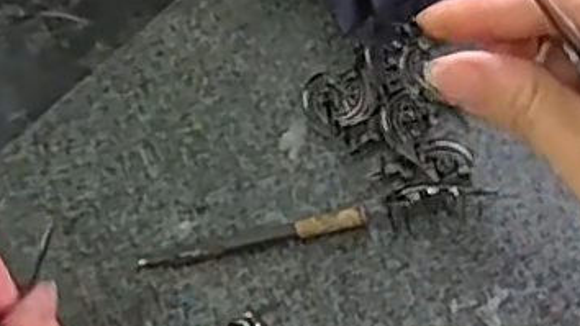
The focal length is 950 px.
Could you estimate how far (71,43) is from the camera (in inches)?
16.65

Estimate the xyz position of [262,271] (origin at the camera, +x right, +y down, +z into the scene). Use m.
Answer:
(-0.009, 0.038, 0.338)

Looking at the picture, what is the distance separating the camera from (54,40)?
42.4 cm

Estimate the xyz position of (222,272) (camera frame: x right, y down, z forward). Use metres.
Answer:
(-0.024, 0.039, 0.339)

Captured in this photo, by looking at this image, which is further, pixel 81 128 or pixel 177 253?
pixel 81 128

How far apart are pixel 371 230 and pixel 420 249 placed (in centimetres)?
1.9

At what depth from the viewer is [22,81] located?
41.6cm

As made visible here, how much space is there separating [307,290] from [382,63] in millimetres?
94

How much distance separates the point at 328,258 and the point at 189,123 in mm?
80

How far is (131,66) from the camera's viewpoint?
0.388 meters

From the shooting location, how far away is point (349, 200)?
0.345 meters

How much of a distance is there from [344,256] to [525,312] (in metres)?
0.065

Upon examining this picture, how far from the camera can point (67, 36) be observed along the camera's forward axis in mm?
425

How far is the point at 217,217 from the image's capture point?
350mm

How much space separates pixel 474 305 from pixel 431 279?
17mm

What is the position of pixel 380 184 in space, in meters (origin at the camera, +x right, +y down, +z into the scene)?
(0.033, 0.008, 0.344)

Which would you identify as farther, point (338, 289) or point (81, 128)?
point (81, 128)

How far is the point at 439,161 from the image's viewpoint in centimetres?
34.2

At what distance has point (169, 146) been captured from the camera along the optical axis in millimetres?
367

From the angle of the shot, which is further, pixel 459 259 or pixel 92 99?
pixel 92 99

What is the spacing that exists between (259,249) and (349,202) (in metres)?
0.037
